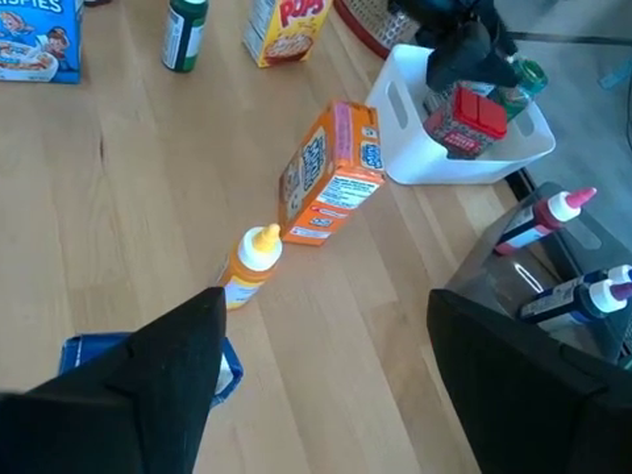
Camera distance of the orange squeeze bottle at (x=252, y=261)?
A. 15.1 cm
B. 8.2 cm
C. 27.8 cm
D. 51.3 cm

C

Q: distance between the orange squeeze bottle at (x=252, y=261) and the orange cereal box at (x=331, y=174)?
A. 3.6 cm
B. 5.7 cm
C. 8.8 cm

C

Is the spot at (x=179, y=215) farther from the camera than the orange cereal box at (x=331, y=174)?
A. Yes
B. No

A

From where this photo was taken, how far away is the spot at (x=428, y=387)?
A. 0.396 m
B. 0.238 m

A

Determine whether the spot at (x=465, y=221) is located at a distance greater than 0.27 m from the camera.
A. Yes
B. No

A

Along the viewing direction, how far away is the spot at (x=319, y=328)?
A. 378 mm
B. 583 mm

A

